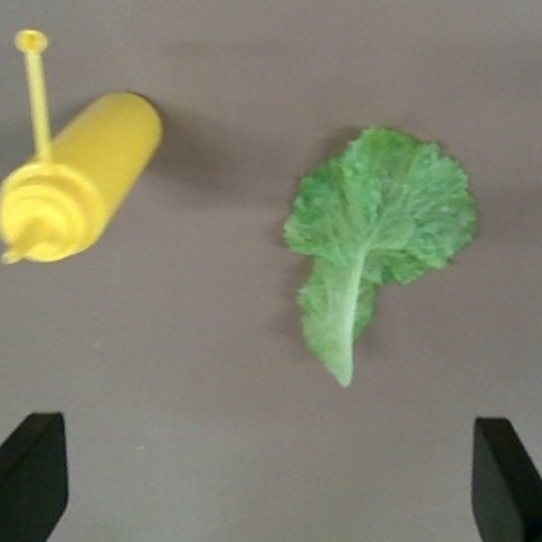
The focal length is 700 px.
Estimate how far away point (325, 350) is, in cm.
46.0
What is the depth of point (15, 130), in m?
0.444
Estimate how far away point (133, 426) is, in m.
0.529
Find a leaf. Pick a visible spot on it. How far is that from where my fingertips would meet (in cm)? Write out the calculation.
Where the fingertips would meet: pixel (276, 433), depth: about 16.4 cm
Leaf: pixel (383, 214), depth: about 44.9 cm
Forward = object depth - fingertip depth = 44.9 - 16.4 = 28.5 cm
Right of the fingertips: about 5.0 cm
Down from the fingertips: about -3.8 cm
Straight-line distance = sqrt(forward^2 + right^2 + down^2) = sqrt(28.5^2 + 5.0^2 + (-3.8)^2) = 29.2 cm
